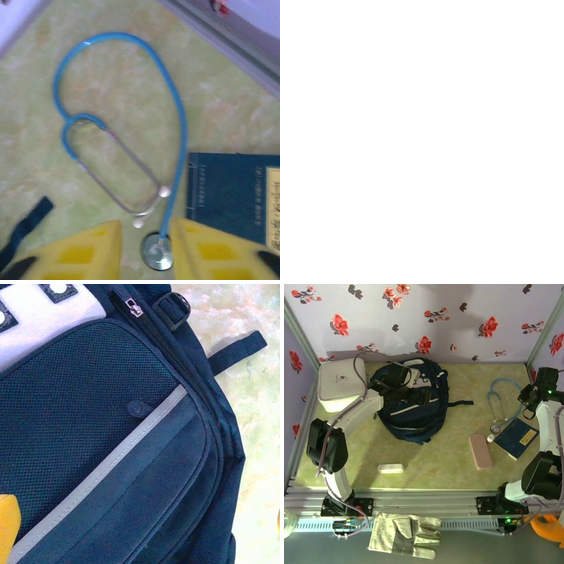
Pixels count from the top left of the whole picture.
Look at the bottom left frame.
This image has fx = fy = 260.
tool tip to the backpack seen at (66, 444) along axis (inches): 3.3
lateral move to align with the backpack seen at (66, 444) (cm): left: 6.0
